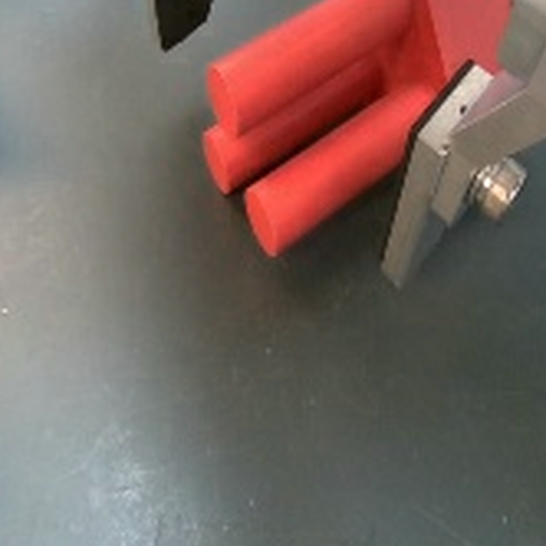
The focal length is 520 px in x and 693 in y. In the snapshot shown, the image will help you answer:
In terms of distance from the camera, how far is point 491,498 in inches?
5.11

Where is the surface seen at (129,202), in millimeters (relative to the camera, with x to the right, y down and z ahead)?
(-44, -17, 157)

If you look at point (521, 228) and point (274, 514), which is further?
point (521, 228)

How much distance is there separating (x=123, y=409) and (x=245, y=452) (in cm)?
3.2

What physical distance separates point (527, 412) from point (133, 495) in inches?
4.04

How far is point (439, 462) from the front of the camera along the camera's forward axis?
0.133 metres

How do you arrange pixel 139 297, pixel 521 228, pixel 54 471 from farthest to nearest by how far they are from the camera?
1. pixel 521 228
2. pixel 139 297
3. pixel 54 471

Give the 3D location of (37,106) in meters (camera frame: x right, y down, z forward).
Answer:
(-0.081, -0.043, 0.170)

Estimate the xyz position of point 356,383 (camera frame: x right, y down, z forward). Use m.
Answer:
(0.022, 0.022, 0.139)

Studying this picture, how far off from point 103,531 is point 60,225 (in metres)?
0.069

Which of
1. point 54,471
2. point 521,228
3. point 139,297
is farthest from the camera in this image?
point 521,228

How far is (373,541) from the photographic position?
0.124 metres

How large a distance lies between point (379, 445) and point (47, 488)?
0.081m

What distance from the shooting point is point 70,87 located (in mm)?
175

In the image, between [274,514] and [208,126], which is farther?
[208,126]

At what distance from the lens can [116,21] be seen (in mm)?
191

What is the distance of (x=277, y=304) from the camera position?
0.147m

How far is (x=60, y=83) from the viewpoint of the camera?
0.576 feet

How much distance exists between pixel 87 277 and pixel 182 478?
2.03 inches

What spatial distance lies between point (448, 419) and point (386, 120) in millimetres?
63

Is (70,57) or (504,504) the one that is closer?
(504,504)

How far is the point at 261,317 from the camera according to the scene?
0.476 ft

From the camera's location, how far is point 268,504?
0.125 metres
